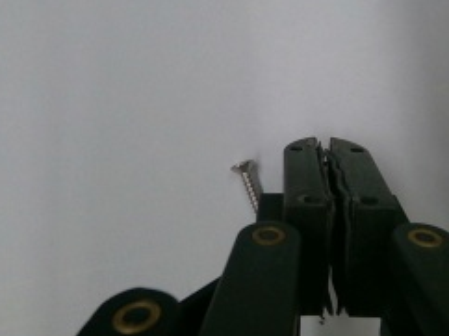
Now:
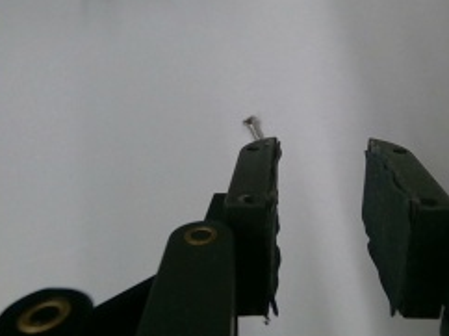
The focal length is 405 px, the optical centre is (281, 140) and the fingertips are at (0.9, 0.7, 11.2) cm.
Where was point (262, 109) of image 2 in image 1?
[259, 150]
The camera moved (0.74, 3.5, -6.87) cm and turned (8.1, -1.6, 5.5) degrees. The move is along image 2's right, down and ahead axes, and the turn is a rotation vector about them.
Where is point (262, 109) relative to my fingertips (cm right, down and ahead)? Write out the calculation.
Match in image 1: (259, 150)
Lens distortion: small
Corrected for the turn = (259, 150) rotated by (-8.1, 1.6, -5.5) degrees = (274, 209)
Shift in y = 209 - 109 = 100 px
Pixels from centre = 209 - 140 = 69 px
Depth = (focal length * move down - pixels from centre * move ahead) / shift = (405 * 3.5 - 69 * (-6.87)) / 100 = (1417.5 - (-474.03)) / 100 = 1891.53 / 100 = 18.9 cm
Right of the camera = (x - centre x) * depth / focal length = (262 - 281) * 18.9 / 405 = -0.9 cm
Down from the camera = (y - centre y) * depth / focal length = (109 - 140) * 18.9 / 405 = -1.4 cm
From the fingertips = (right, down, depth) - fingertips = (-0.9, -1.4, 18.9) - (0.9, 0.7, 11.2) = (-1.8, -2.1, 7.7) cm
Between the fingers? no
